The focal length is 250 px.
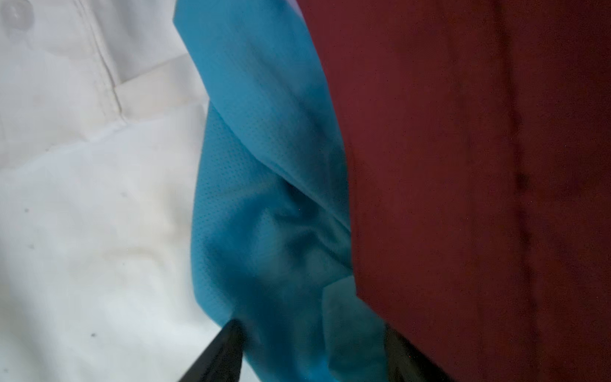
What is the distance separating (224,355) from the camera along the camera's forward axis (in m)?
0.08

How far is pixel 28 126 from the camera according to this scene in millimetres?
99

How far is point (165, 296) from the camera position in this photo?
10.6cm

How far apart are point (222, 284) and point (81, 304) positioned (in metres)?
0.06

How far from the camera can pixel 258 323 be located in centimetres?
9.5

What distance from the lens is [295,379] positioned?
0.10 metres

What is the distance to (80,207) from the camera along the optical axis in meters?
0.10

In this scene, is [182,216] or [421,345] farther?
[182,216]

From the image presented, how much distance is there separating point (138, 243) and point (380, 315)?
0.10 meters

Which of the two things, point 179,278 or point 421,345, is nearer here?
point 421,345

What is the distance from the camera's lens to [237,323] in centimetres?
9.3

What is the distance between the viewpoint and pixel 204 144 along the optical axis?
95mm

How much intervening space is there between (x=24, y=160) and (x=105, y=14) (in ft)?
0.20

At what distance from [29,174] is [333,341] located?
0.438ft

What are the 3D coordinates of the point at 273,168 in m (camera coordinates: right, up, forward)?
(-0.012, 0.008, 0.093)

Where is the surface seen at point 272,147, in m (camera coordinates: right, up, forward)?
(-0.012, 0.015, 0.090)

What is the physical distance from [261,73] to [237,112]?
1.6cm

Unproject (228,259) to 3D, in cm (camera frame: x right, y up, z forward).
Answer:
(-2.9, -2.4, 9.5)

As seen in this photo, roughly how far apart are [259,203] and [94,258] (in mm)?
71

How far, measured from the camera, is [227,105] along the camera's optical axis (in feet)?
0.31
